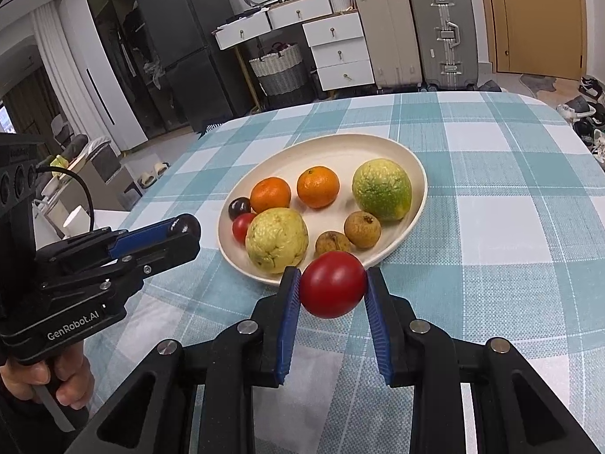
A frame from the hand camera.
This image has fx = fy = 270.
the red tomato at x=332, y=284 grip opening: 0.032 m.
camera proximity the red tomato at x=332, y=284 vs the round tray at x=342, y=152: The red tomato.
